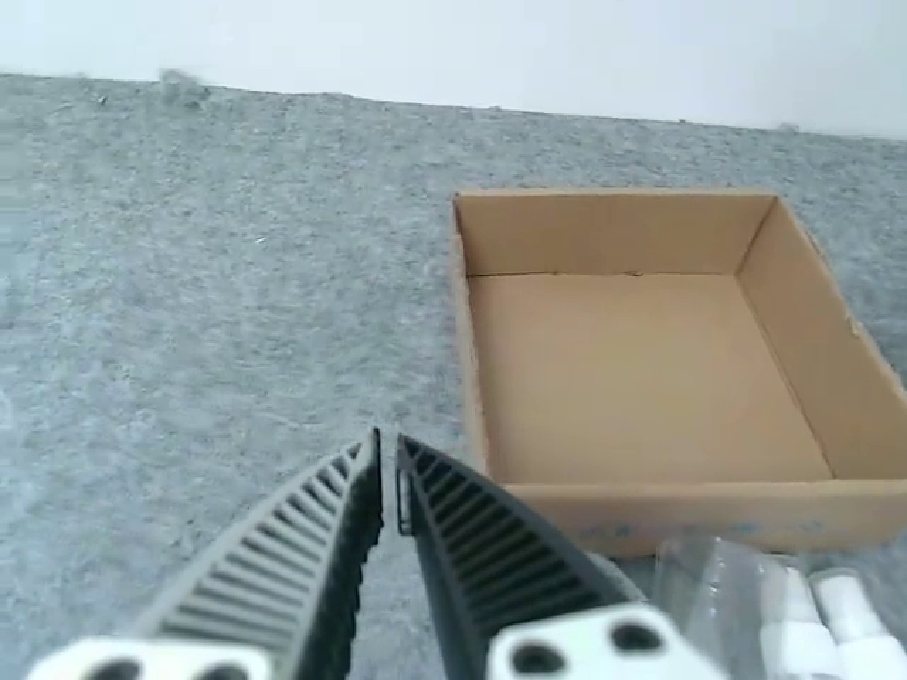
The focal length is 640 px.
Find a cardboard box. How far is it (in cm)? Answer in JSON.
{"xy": [794, 303], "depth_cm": 29.4}
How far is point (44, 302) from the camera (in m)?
0.316
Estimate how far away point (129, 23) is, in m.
0.414
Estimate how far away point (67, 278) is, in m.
0.327
